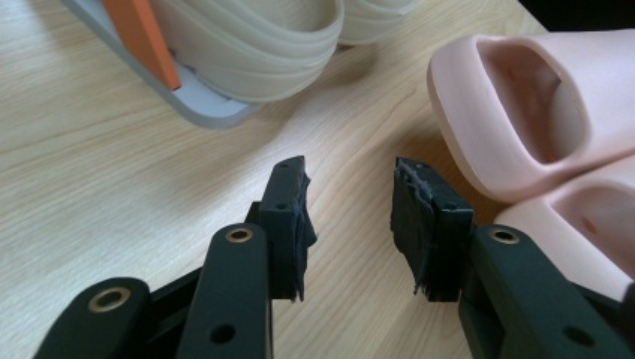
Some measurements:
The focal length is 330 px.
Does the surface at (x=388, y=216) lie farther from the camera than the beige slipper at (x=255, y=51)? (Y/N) Y
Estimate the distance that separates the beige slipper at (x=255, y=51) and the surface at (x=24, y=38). approx. 124 mm
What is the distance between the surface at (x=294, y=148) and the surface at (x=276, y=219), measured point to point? approx. 133 mm
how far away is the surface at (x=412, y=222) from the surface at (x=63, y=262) approx. 143 mm
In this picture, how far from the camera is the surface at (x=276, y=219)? approx. 77 mm
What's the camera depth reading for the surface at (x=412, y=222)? approx. 88 mm
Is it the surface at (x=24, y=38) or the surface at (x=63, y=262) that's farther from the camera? the surface at (x=24, y=38)
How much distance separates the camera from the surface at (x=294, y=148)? approx. 206 mm
